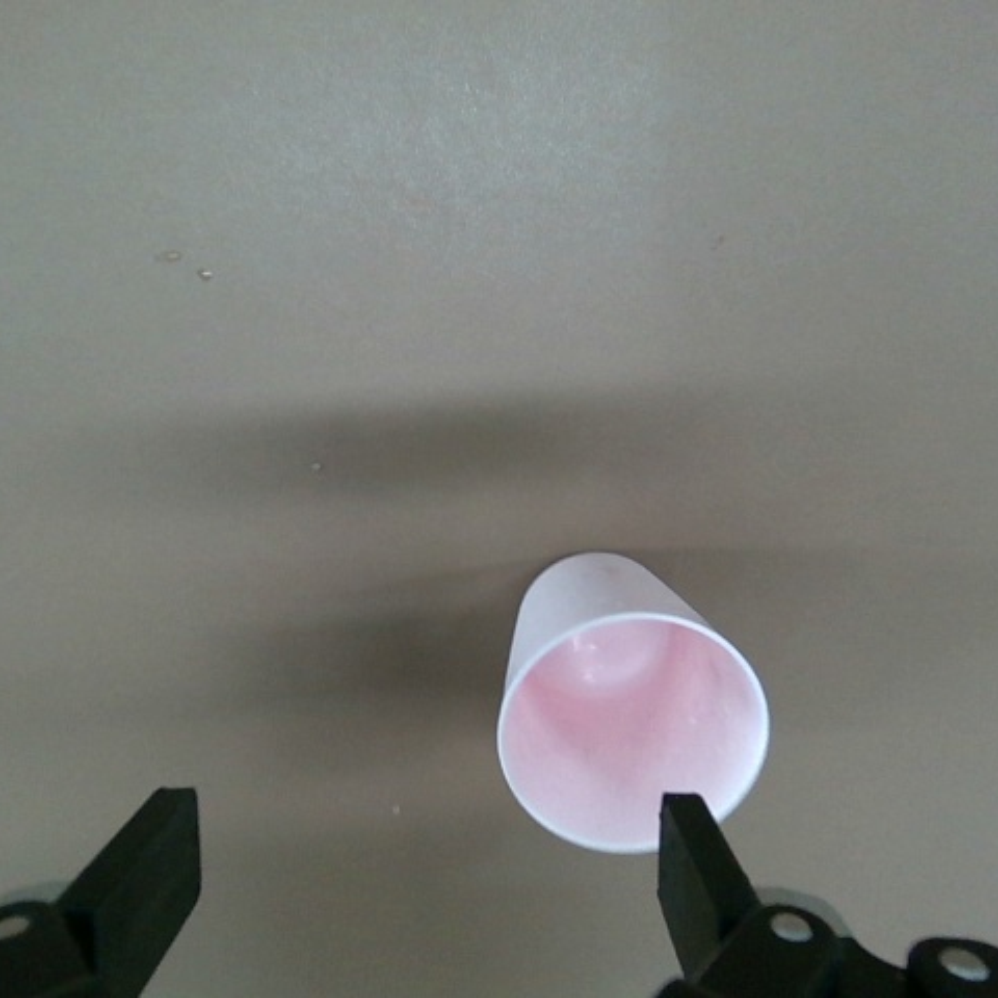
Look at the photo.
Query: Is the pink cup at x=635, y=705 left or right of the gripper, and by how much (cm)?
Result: The TCP must translate sideways to align with the pink cup at x=635, y=705, by 6.5 centimetres to the right.
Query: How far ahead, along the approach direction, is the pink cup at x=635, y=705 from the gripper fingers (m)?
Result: Ignoring sideways offset, the pink cup at x=635, y=705 is ahead of the fingertips along the gripper's axis by 0.123 metres.
